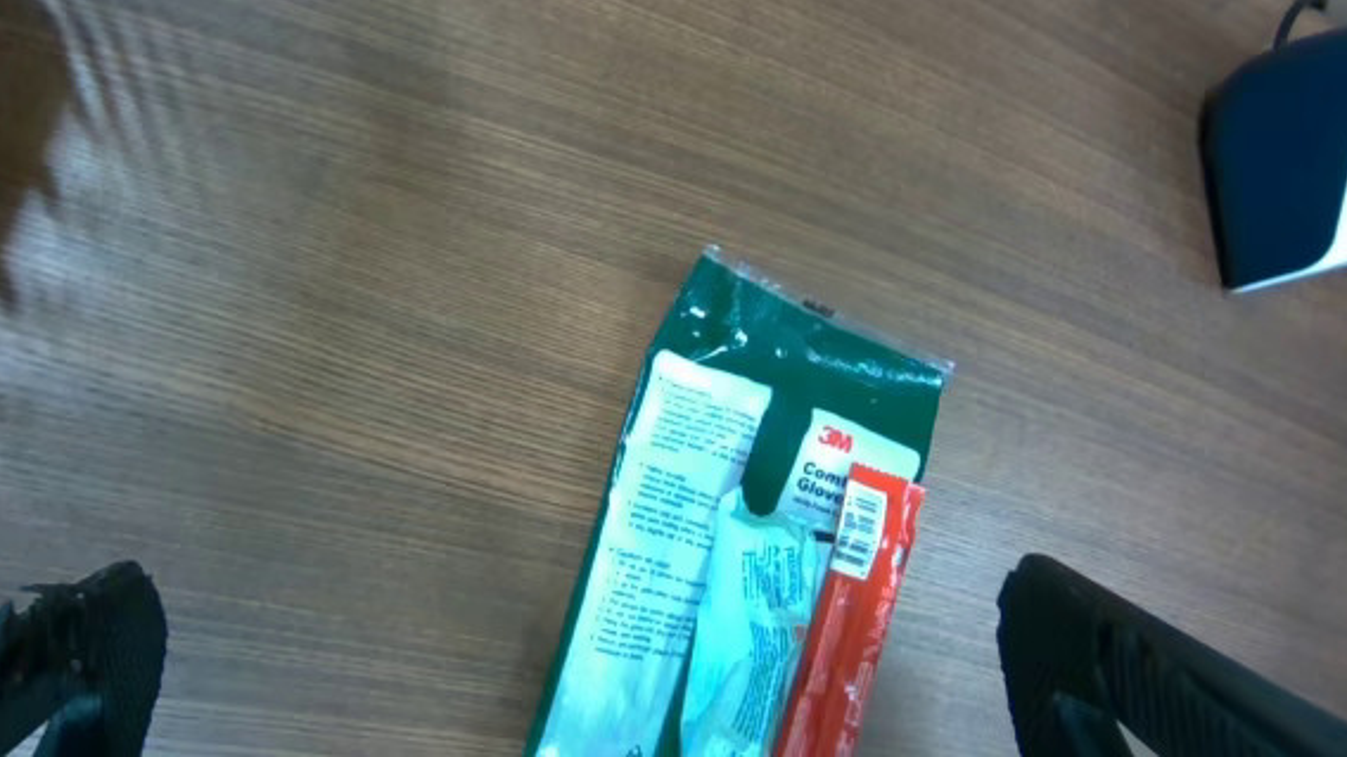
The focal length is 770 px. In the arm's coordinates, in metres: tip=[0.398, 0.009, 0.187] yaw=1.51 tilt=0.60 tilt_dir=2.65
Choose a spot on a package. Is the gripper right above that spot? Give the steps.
Package: pixel (873, 542)
Spot straight below the gripper: (450, 462)
Error right in the picture ≈ 0.171 m
Error up in the picture ≈ -0.036 m
Picture right, in the arm's axes = (cos(yaw), sin(yaw)) = (cos(1.51), sin(1.51)) = (0.061, 0.998)
Picture up, in the arm's axes = (-sin(yaw), cos(yaw)) = (-0.998, 0.061)
Move = error right × picture right + error up × picture up = 0.171 × (0.061, 0.998) + (-0.036) × (-0.998, 0.061) = (0.046, 0.168) m
Target = tip + move = (0.398, 0.009) + (0.046, 0.168) = (0.444, 0.177) m
Distance to move = √(0.046² + 0.168²) = 0.174 m
Lined up (within 0.02 m)? 0.174 ≥ 0.02, so no
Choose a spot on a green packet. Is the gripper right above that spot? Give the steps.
Green packet: pixel (779, 397)
Spot straight below the gripper: (450, 462)
Error right in the picture ≈ 0.131 m
Error up in the picture ≈ 0.025 m
Picture right, in the arm's axes = (cos(yaw), sin(yaw)) = (cos(1.51), sin(1.51)) = (0.061, 0.998)
Picture up, in the arm's axes = (-sin(yaw), cos(yaw)) = (-0.998, 0.061)
Move = error right × picture right + error up × picture up = 0.131 × (0.061, 0.998) + 0.025 × (-0.998, 0.061) = (-0.017, 0.132) m
Target = tip + move = (0.398, 0.009) + (-0.017, 0.132) = (0.381, 0.141) m
Distance to move = √((-0.017)² + 0.132²) = 0.133 m
Lined up (within 0.02 m)? 0.133 ≥ 0.02, so no
